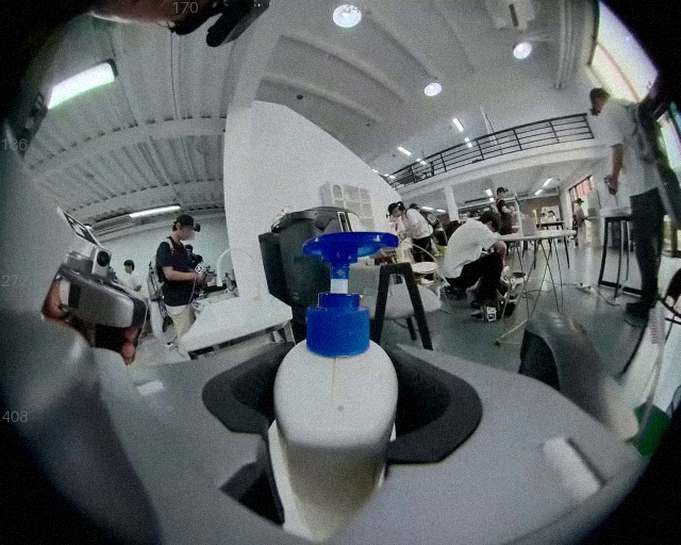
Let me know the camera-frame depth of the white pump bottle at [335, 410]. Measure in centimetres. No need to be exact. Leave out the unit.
5
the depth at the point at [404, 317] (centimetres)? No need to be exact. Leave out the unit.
62
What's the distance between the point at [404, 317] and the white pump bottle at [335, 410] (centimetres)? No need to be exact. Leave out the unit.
64
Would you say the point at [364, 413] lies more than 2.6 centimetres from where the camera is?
Yep
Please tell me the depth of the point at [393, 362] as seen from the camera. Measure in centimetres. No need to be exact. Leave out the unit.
8
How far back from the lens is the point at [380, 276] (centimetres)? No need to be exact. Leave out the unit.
59
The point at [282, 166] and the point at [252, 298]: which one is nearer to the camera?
point at [252, 298]
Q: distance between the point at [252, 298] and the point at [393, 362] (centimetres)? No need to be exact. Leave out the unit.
117
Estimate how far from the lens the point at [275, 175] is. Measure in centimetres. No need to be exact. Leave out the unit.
206
